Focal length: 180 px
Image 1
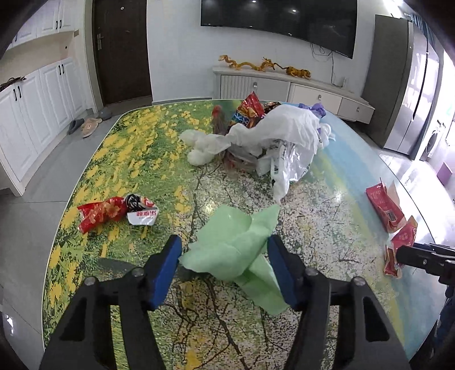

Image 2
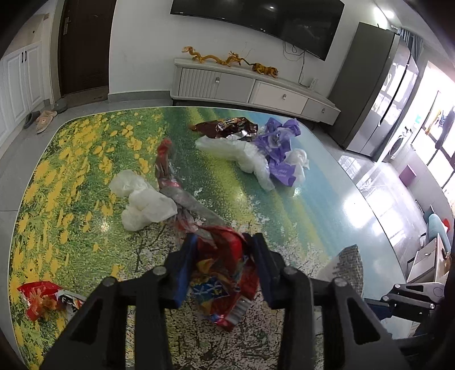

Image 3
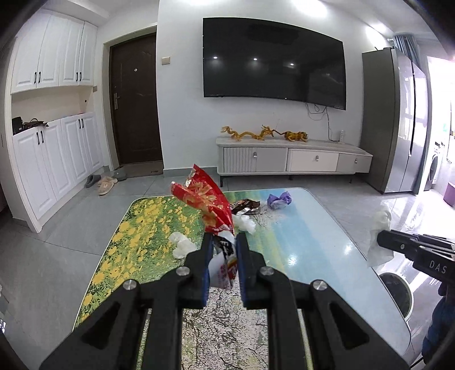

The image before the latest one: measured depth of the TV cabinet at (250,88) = 49 inches
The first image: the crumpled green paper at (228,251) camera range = 4 inches
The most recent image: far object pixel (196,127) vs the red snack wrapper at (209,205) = Pixel (196,127)
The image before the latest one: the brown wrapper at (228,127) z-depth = 10 inches
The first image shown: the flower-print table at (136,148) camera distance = 10 inches
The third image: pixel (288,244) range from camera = 14 inches
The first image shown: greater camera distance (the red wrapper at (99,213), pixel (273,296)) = The red wrapper at (99,213)
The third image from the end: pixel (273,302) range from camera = 4 inches
